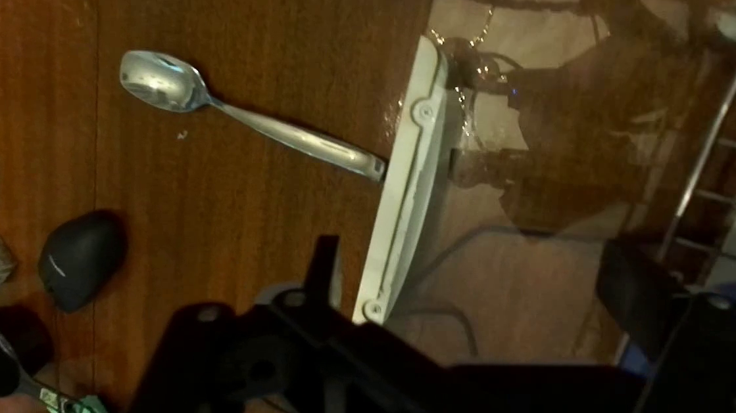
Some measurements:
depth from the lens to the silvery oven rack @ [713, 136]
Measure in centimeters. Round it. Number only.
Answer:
20
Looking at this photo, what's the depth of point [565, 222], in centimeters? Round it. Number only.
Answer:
27
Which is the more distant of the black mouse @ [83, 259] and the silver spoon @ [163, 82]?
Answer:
black mouse
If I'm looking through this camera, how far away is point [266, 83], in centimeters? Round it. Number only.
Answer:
33
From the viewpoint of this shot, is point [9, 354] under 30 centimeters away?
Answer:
no
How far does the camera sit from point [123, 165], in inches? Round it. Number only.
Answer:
16
